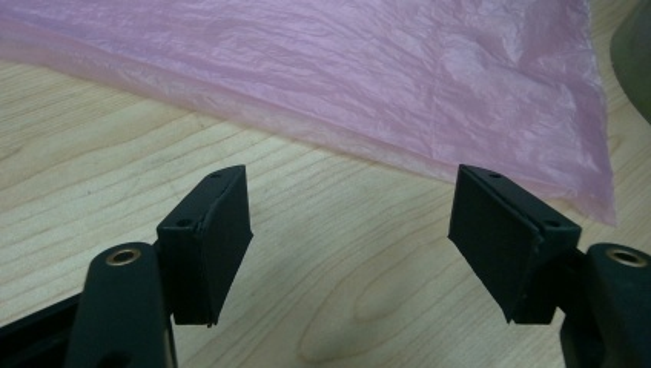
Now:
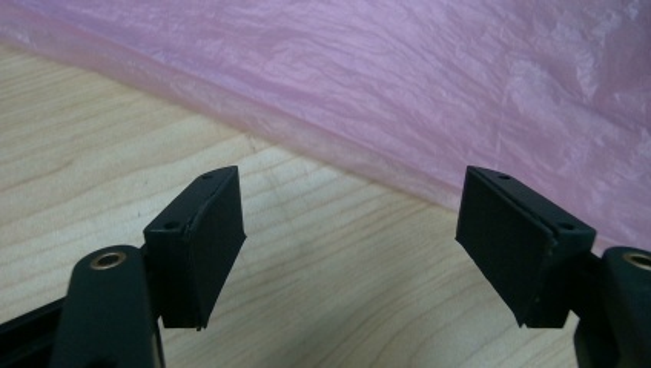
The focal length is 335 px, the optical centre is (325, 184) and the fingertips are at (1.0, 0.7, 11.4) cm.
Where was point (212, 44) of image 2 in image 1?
[160, 35]
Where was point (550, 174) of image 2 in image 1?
[482, 129]
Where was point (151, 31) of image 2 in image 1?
[99, 27]
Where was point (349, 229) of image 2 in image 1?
[293, 191]
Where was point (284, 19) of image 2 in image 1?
[230, 10]
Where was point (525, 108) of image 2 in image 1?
[458, 74]
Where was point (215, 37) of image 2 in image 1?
[163, 30]
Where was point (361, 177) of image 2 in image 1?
[305, 143]
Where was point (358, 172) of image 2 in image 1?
[302, 139]
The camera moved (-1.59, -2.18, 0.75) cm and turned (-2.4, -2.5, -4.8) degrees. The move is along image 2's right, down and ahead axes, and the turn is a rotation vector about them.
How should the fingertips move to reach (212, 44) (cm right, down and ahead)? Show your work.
In image 1: (160, 35)
Lens distortion: small
With the camera's turn undone = (160, 35) rotated by (2.4, 2.5, 4.8) degrees = (188, 8)
Disparity in y = 8 - 44 = -36 px
Pixels from centre = 8 - 184 = -176 px
Depth = (focal length * move down - pixels from centre * move ahead) / disparity = (335 * (-2.18) - (-176) * 0.75) / (-36) = (-730.3 - (-132)) / (-36) = -598.3 / (-36) = 16.6 cm
Right of the camera = (x - centre x) * depth / focal length = (212 - 325) * 16.6 / 335 = -5.6 cm
Down from the camera = (y - centre y) * depth / focal length = (44 - 184) * 16.6 / 335 = -6.9 cm
Offset = (right, down, depth) - fingertips = (-5.6, -6.9, 16.6) - (1.0, 0.7, 11.4) = (-6.6, -7.6, 5.2) cm
Is that point where the fingertips would close? no
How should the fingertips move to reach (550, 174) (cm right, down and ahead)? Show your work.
In image 1: (482, 129)
Lens distortion: small
With the camera's turn undone = (482, 129) rotated by (2.4, 2.5, 4.8) degrees = (506, 128)
Disparity in y = 128 - 174 = -46 px
Pixels from centre = 128 - 184 = -56 px
Depth = (focal length * move down - pixels from centre * move ahead) / disparity = (335 * (-2.18) - (-56) * 0.75) / (-46) = (-730.3 - (-42)) / (-46) = -688.3 / (-46) = 15.0 cm
Right of the camera = (x - centre x) * depth / focal length = (550 - 325) * 15.0 / 335 = 10.1 cm
Down from the camera = (y - centre y) * depth / focal length = (174 - 184) * 15.0 / 335 = -0.4 cm
Offset = (right, down, depth) - fingertips = (10.1, -0.4, 15.0) - (1.0, 0.7, 11.4) = (9.1, -1.1, 3.6) cm
Is that point where the fingertips would close? no
